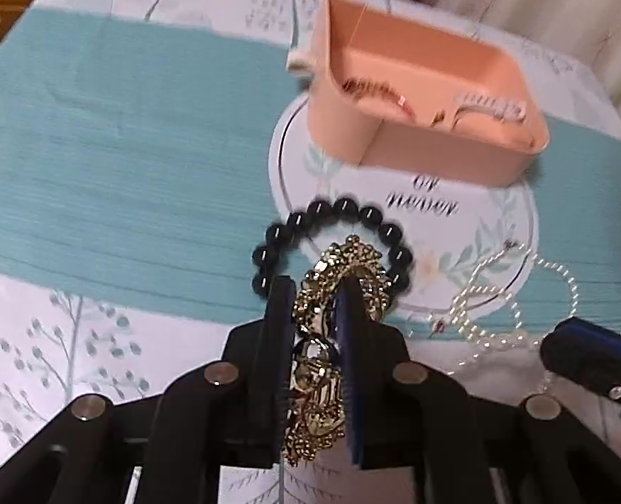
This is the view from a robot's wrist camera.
Prompt: Give an estimate of the distance between the point at [120, 101] and the point at [316, 385]. In inches, please. Number only.
Response: 9.5

Prompt: Tell me how far into the scene the point at [326, 101] sits, measured from the camera. In inches, please. Number only.
Response: 10.7

Prompt: What's the range from the camera to the point at [587, 174], in inches? Number only.
Response: 15.0

